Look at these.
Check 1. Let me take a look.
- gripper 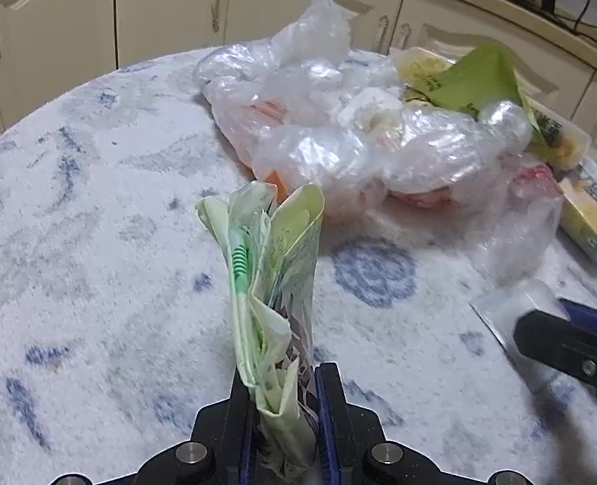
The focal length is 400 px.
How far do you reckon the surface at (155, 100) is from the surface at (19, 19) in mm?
654
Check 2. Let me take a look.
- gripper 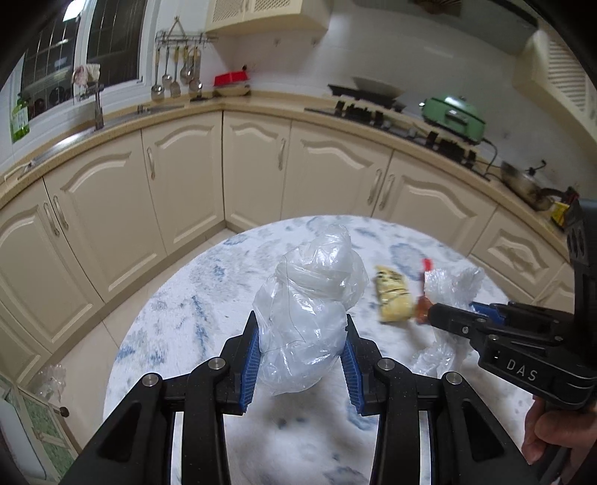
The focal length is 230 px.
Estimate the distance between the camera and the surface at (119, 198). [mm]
584
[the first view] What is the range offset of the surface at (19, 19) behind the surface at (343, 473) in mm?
526
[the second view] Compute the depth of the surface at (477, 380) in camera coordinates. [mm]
191
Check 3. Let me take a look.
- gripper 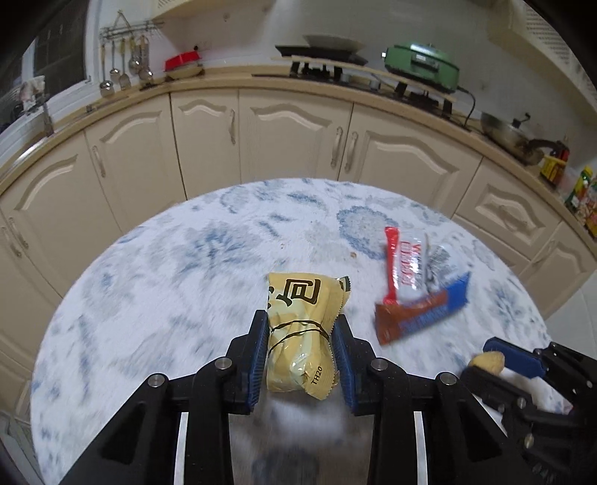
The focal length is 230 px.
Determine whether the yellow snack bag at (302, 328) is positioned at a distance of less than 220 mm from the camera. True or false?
True
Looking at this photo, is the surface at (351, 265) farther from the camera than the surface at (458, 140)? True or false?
False
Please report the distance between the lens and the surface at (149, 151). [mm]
628
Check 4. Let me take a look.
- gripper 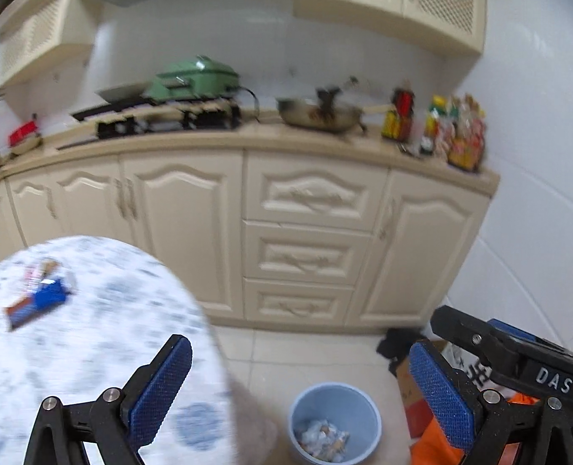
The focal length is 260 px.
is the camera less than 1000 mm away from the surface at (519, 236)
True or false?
True
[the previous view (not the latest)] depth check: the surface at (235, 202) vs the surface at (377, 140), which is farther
surface at (377, 140)
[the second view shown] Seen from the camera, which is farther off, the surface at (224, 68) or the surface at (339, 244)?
surface at (224, 68)
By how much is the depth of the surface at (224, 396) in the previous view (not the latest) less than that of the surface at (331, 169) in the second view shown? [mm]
730
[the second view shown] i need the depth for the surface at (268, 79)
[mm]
1292
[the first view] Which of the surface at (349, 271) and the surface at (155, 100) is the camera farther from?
surface at (155, 100)
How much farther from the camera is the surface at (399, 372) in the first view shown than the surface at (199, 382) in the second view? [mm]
103
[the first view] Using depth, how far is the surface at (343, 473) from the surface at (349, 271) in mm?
134
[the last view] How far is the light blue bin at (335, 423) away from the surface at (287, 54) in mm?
1428
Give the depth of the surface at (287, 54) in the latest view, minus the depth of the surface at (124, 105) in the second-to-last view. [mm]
458
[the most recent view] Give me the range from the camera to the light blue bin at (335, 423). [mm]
722
